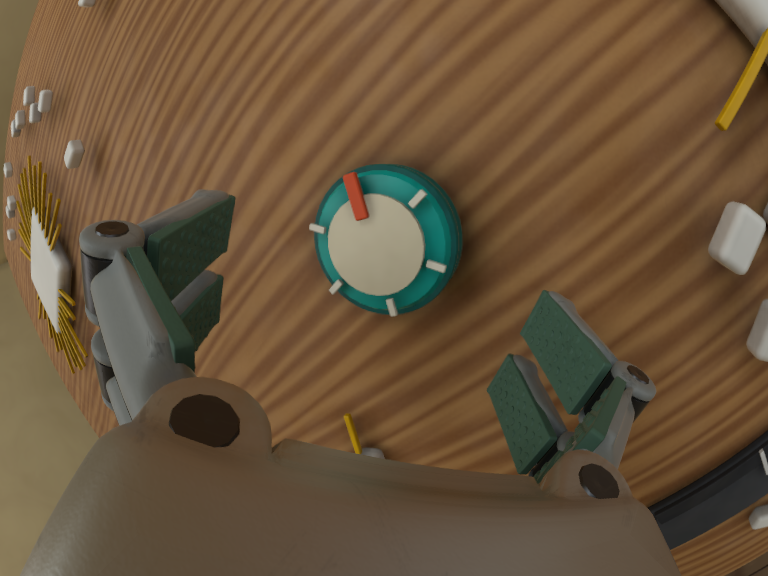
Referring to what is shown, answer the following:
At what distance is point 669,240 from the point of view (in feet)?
0.42

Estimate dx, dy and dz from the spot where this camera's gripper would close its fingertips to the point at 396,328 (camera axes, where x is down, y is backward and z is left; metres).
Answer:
(0.015, -0.064, -0.009)

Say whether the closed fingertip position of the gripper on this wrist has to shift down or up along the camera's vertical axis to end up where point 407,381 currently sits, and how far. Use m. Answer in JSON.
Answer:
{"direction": "down", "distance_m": 0.046}

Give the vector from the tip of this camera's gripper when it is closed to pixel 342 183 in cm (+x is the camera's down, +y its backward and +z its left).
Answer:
(-5.3, -2.7, 1.6)

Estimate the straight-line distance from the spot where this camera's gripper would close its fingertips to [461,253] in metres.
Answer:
0.06

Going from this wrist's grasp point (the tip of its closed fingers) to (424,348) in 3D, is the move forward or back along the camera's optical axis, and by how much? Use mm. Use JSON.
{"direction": "forward", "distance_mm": 62}

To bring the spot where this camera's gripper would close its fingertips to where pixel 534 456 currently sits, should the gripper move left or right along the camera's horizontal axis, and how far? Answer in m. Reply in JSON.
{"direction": "right", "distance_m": 0.051}

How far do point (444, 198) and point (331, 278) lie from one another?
0.07 metres

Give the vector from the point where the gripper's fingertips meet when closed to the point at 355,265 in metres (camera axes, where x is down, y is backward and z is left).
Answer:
(-0.016, -0.028, 0.010)

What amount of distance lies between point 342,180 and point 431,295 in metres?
0.06

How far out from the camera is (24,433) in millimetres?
1104

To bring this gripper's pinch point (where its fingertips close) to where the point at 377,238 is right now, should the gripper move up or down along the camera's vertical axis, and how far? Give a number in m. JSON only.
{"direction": "up", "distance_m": 0.027}

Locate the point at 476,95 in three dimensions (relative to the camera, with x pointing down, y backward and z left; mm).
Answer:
(-85, -142, -41)

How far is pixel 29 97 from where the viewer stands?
0.877 ft

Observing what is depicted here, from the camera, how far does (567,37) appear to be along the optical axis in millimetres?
117

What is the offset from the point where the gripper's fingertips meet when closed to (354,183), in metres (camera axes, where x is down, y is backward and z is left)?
(-0.049, -0.014, 0.010)

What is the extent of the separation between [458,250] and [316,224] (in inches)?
2.52

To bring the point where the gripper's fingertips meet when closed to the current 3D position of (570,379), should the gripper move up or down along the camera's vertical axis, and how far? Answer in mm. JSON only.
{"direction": "down", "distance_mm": 21}

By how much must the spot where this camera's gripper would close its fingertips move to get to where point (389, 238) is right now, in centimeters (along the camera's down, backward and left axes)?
(-2.7, -1.8, -0.5)

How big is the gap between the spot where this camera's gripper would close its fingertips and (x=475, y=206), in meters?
0.07
